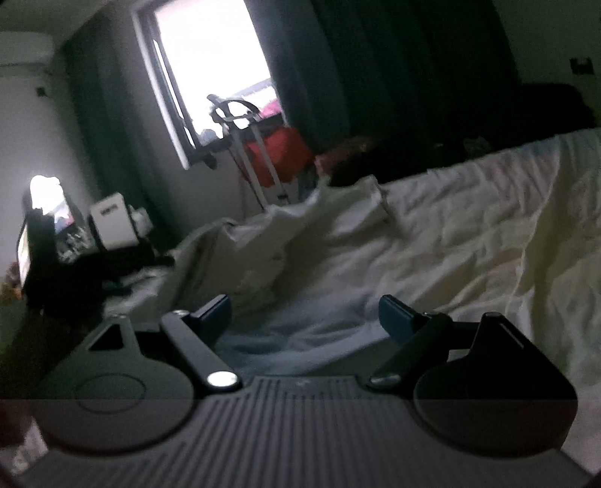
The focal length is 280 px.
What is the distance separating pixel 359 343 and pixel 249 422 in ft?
0.816

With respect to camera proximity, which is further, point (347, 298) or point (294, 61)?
point (294, 61)

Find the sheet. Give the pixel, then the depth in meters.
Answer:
(470, 233), 0.398 meters

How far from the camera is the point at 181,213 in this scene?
1.934 metres

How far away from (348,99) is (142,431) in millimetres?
1676

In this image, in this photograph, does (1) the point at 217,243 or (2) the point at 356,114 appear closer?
(1) the point at 217,243

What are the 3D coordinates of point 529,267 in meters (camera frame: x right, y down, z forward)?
(0.275, 0.039, 0.263)

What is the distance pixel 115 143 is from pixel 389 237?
82.63 inches

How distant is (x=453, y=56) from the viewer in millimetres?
1294

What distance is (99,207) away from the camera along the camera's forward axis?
3.947 feet

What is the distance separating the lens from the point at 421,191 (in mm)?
576

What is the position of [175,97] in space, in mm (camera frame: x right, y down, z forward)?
(-991, -1047, 1760)

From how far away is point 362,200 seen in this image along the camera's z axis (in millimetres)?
655

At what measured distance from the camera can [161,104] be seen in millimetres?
1677

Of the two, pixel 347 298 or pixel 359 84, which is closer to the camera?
pixel 347 298

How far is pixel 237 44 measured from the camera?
1.604 m

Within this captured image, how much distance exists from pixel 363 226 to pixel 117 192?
2055mm

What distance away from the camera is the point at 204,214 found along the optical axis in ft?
6.296
